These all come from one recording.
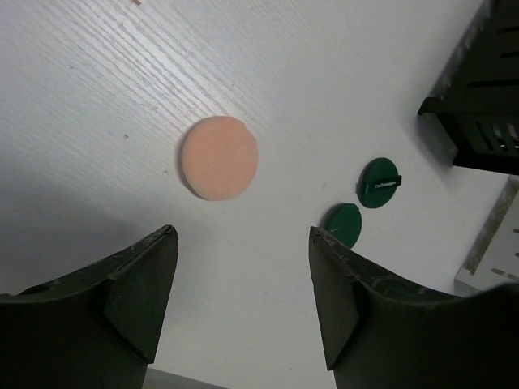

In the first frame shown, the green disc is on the right.
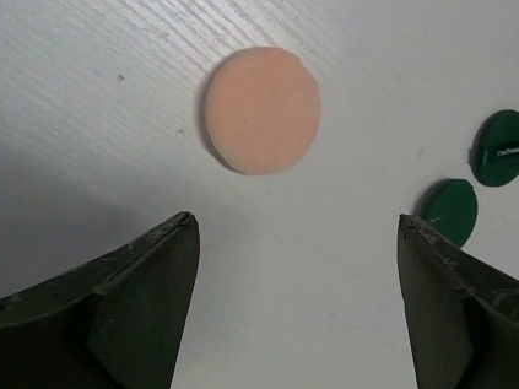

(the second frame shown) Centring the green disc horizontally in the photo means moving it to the left.
